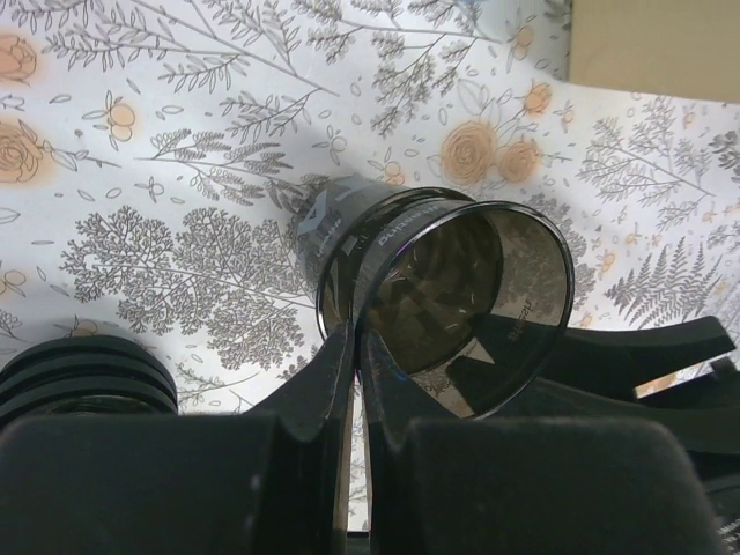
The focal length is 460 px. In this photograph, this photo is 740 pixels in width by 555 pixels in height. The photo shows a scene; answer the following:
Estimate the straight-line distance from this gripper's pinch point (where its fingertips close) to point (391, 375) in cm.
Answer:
5.2

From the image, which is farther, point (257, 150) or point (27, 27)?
point (257, 150)

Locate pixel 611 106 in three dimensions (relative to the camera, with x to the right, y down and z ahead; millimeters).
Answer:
(170, -119, 304)

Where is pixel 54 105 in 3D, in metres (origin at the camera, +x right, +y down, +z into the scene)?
(-0.134, -0.077, 0.196)

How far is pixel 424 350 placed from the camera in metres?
0.20

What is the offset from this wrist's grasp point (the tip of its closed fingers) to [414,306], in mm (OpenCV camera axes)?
(26, -6, 62)

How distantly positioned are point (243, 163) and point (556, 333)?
0.17 metres

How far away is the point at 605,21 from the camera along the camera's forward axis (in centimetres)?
24.0

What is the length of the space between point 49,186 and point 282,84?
0.12 metres

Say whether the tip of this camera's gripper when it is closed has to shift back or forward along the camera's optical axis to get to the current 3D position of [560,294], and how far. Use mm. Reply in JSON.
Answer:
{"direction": "forward", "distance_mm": 24}

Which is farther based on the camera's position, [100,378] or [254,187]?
[254,187]

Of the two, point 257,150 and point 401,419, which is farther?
point 257,150

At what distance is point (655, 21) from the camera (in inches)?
8.47

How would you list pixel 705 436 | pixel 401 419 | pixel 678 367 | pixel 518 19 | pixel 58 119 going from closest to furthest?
1. pixel 401 419
2. pixel 705 436
3. pixel 58 119
4. pixel 678 367
5. pixel 518 19

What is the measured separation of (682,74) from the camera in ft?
0.70

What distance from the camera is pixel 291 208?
25.6 cm

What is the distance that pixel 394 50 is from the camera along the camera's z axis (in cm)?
23.7

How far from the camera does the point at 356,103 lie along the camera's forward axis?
9.55 inches

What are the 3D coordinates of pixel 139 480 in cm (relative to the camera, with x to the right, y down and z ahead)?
(-1.5, 1.3, 3.0)

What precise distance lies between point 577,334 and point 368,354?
6.49 inches

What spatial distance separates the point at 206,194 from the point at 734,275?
1.684 ft

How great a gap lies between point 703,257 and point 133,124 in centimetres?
48.1

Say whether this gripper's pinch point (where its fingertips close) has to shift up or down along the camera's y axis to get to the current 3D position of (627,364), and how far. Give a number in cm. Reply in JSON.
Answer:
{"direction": "down", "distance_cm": 2.4}

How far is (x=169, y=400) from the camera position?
0.768 feet

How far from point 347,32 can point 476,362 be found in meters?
0.17

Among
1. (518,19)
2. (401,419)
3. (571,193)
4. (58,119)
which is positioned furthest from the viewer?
(571,193)

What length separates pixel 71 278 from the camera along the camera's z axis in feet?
0.76
